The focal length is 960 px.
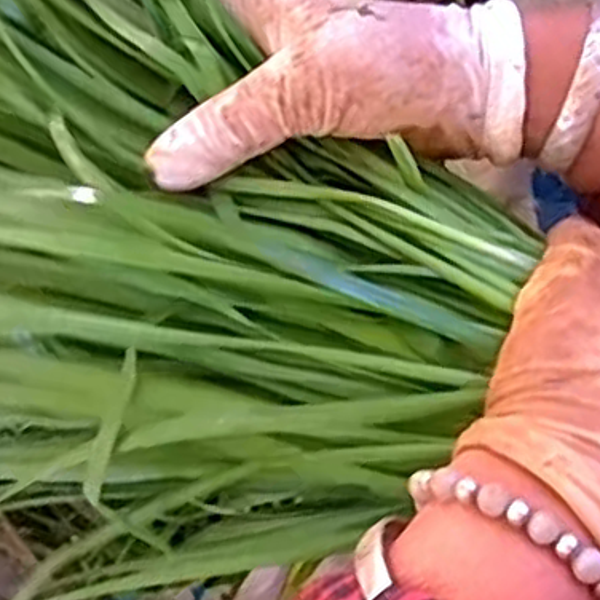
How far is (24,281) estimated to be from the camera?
0.359 metres

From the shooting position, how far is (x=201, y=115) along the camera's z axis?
31.4 cm

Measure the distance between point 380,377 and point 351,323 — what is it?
20mm

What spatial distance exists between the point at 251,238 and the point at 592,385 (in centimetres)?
11.9

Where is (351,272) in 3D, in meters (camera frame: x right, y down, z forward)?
(0.017, -0.009, 0.313)

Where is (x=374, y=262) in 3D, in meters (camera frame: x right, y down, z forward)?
(0.025, -0.013, 0.314)

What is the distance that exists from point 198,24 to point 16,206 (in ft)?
0.280

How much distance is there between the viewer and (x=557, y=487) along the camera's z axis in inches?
9.96

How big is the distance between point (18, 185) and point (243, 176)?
7.4 centimetres

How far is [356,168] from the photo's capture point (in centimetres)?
32.4

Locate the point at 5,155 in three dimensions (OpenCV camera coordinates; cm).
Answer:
(-10.1, -5.1, 35.0)

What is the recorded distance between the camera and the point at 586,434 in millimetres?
265

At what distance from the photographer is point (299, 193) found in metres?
0.321

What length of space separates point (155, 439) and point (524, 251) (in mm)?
135

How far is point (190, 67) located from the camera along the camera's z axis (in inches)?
13.00

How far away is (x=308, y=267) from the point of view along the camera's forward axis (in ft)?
1.034

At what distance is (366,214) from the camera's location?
0.317 metres
